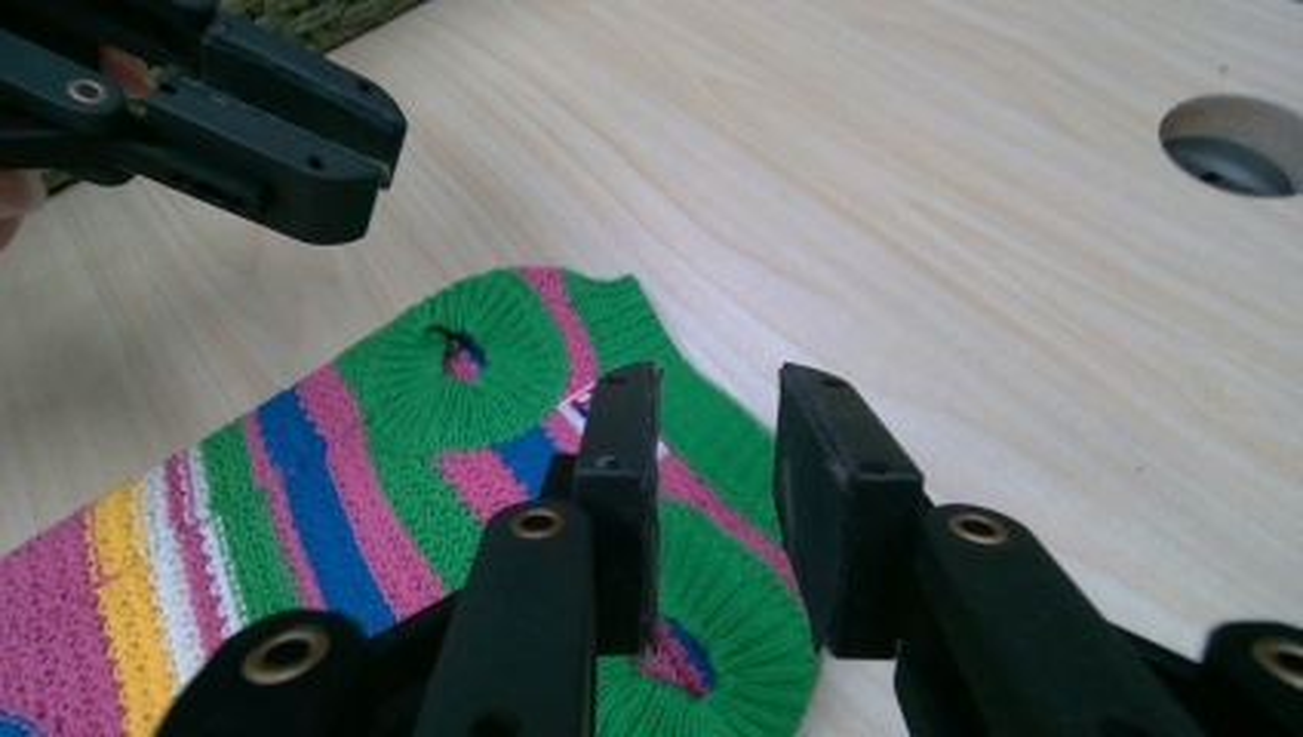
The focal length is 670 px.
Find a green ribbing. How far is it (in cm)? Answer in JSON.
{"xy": [238, 499], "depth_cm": 19.2}
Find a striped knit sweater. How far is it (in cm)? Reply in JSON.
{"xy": [318, 511], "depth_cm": 18.6}
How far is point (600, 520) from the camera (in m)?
0.073
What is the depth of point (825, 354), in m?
0.196
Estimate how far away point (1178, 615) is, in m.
0.151
